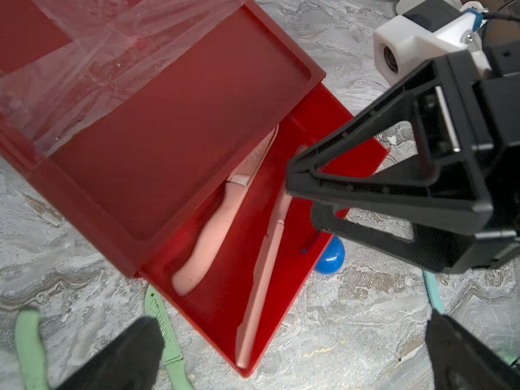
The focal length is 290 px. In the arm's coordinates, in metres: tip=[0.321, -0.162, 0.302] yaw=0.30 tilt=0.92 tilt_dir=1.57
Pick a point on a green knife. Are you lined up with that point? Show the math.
Green knife: pixel (179, 378)
Spot straight below the gripper: (249, 320)
Offset right in the image ≈ -0.025 m
Offset up in the image ≈ -0.064 m
Image right, in the arm's axes = (cos(yaw), sin(yaw)) = (cos(0.30), sin(0.30)) = (0.955, 0.296)
Image up, in the arm's axes = (-sin(yaw), cos(yaw)) = (-0.296, 0.955)
Move = offset right · image right + offset up · image up = -0.025 · (0.955, 0.296) + (-0.064) · (-0.296, 0.955) = (-0.005, -0.069) m
New position = tip + move = (0.321, -0.162) + (-0.005, -0.069) = (0.316, -0.231) m
Length of the move = √((-0.005)² + (-0.069)²) = 0.069 m
Lined up (within 0.02 m)? 0.069 ≥ 0.02, so no
